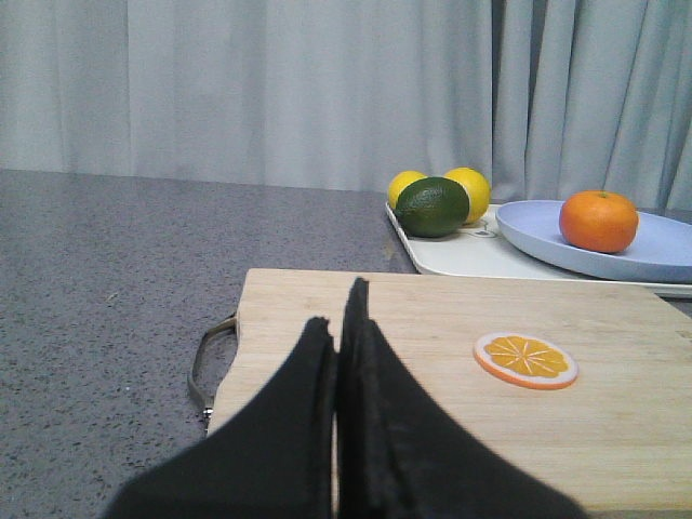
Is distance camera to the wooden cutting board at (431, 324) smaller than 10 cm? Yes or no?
No
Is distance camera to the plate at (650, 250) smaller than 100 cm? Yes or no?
Yes
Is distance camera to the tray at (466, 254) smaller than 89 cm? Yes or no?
Yes
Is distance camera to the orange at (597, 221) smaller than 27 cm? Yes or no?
No
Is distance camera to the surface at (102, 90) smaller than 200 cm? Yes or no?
Yes
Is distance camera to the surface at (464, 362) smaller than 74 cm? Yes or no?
Yes
